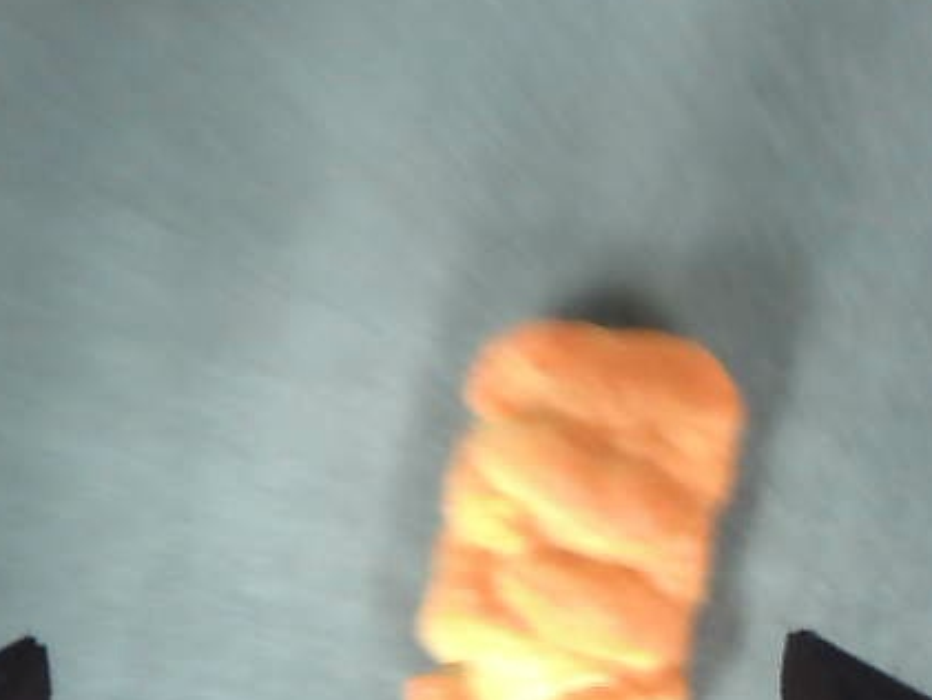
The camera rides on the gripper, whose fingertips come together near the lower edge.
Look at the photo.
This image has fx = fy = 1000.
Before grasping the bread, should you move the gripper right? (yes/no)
Yes

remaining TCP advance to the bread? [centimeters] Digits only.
7.8

